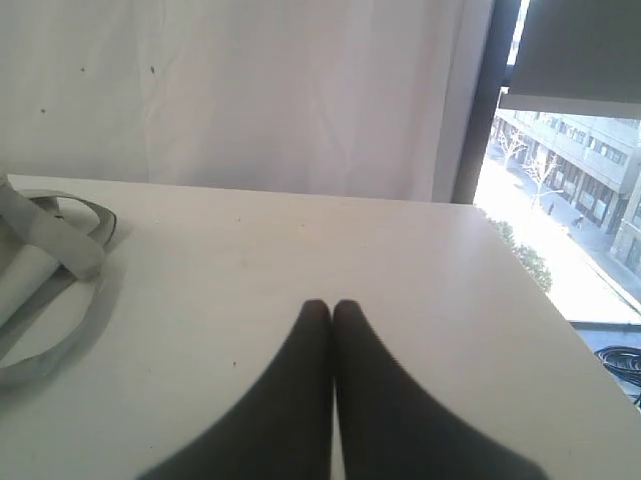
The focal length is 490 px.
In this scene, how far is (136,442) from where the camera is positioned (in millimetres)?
332

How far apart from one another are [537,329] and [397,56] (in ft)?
1.382

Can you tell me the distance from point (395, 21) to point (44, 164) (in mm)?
561

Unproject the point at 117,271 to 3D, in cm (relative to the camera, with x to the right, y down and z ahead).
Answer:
(-21.0, 5.8, 51.6)

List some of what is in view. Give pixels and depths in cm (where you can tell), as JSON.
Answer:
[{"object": "window", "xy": [571, 170]}, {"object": "handles", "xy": [50, 241], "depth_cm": 46.4}]

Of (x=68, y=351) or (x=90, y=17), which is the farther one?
(x=90, y=17)

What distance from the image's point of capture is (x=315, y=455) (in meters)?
0.062

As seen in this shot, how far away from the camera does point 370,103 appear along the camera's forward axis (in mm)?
747

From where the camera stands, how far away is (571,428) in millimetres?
381

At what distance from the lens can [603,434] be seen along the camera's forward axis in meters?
0.379

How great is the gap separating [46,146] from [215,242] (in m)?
0.349

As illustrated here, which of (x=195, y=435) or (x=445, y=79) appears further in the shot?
(x=445, y=79)

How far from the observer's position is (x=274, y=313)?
0.477m

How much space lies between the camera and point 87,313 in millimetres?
445

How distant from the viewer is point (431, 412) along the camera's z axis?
0.236 feet

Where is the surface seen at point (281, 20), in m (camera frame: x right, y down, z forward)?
(-0.052, -0.270, 0.683)

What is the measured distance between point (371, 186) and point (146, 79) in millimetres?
375

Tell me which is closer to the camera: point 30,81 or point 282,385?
point 282,385
